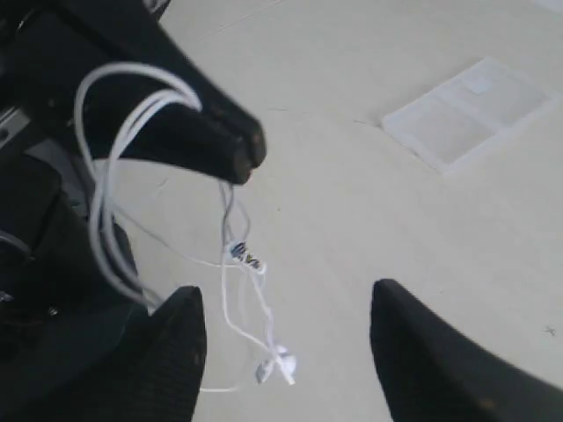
Tell me the distance between the camera and point [34, 214]. Report lengths in centimeters.
39.0
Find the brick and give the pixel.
Brick not found
